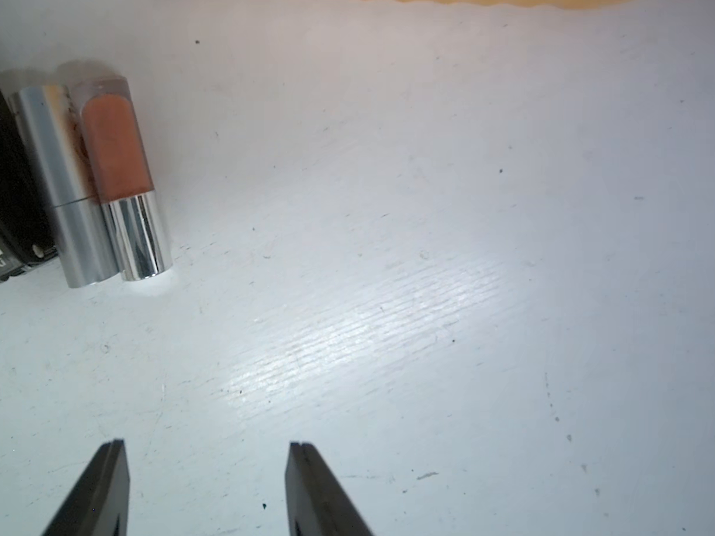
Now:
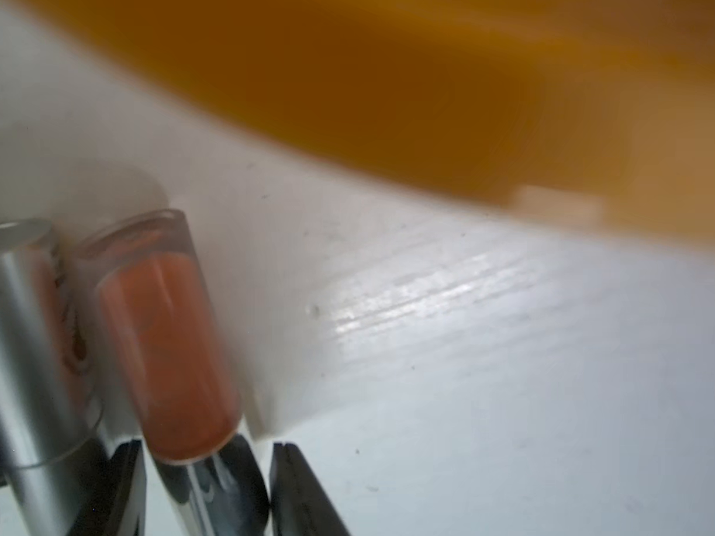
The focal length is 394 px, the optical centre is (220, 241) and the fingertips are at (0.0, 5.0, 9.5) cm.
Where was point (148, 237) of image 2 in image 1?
[112, 84]
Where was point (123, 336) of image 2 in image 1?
[92, 130]
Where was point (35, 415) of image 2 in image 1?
[61, 176]
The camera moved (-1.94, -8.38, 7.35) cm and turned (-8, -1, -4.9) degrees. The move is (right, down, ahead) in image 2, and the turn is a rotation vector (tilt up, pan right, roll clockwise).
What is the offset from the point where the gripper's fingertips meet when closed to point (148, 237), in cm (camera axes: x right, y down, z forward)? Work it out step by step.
In image 1: (112, 84)
Lens distortion: small, but non-square pixels can throw off triangulation
Depth by eye ~ 7.7 cm
Right of the camera = (x - centre x) * depth / focal length = (148 - 220) * 7.7 / 394 = -1.4 cm
Down from the camera = (y - centre y) * depth / focal length = (237 - 241) * 7.7 / 394 = -0.1 cm
Offset = (right, down, depth) - fingertips = (-1.4, -0.1, 7.7) - (0.0, 5.0, 9.5) = (-1.4, -5.1, -1.8) cm
Between the fingers? no
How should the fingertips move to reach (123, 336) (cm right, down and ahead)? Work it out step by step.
In image 1: (92, 130)
Lens distortion: small
Corrected for the turn = (92, 130) rotated by (8, 1, 4.9) degrees = (106, 58)
Parallax in y = 58 - 336 = -278 px
Pixels from centre = 58 - 241 = -183 px
Depth = (focal length * move down - pixels from centre * move ahead) / parallax = (394 * (-8.38) - (-183) * 7.35) / (-278) = (-3301.72 - (-1345.05)) / (-278) = -1956.67 / (-278) = 7.0 cm
Right of the camera = (x - centre x) * depth / focal length = (123 - 220) * 7.0 / 394 = -1.7 cm
Down from the camera = (y - centre y) * depth / focal length = (336 - 241) * 7.0 / 394 = 1.7 cm
Offset = (right, down, depth) - fingertips = (-1.7, 1.7, 7.0) - (0.0, 5.0, 9.5) = (-1.7, -3.3, -2.5) cm
Between the fingers? no
